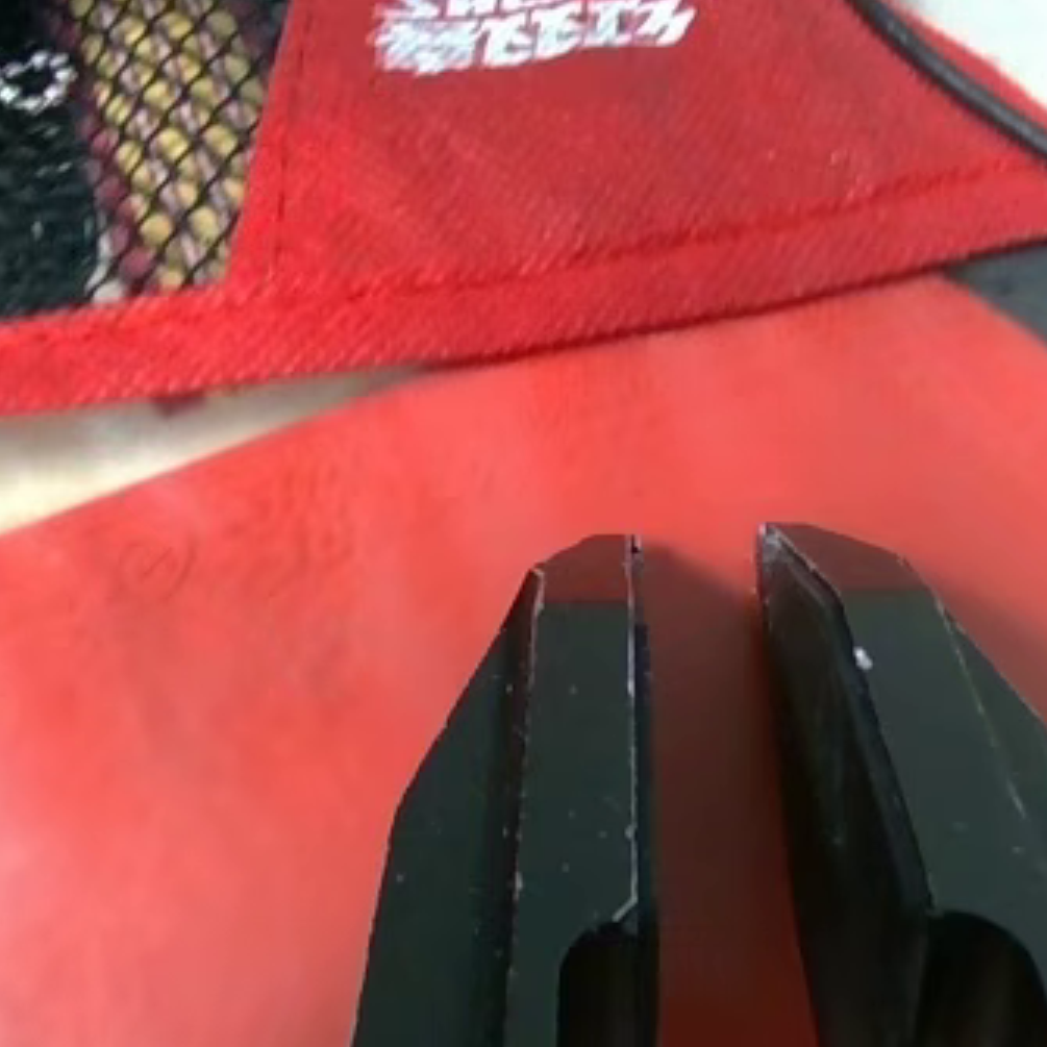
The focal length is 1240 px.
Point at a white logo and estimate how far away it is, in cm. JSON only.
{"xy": [501, 23], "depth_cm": 13.0}
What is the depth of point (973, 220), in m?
0.120
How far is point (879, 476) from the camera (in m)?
0.110
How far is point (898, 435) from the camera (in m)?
0.112
